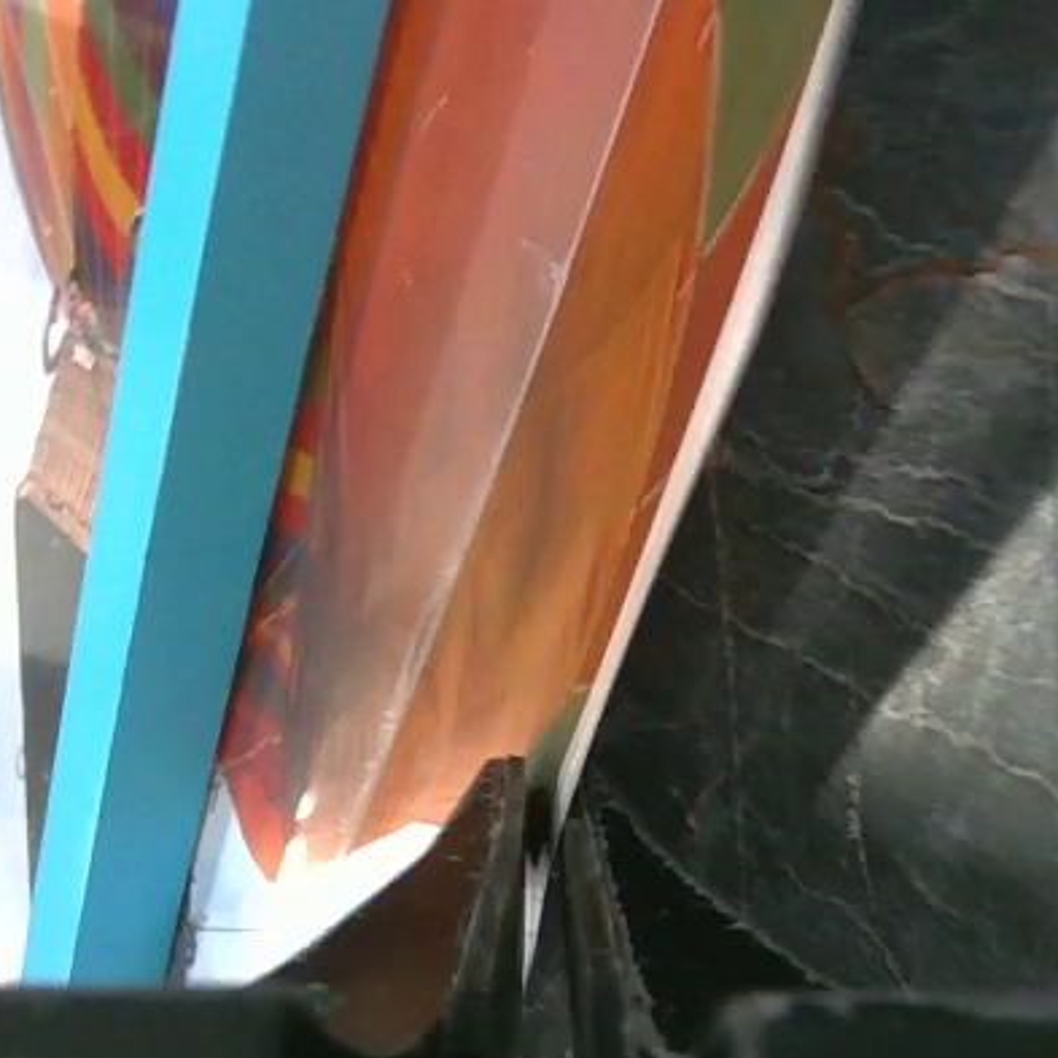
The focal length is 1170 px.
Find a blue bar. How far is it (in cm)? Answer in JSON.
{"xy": [267, 82], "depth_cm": 15.5}
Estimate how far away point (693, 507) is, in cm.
13.9
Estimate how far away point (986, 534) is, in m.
0.11
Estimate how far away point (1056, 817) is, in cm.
11.1
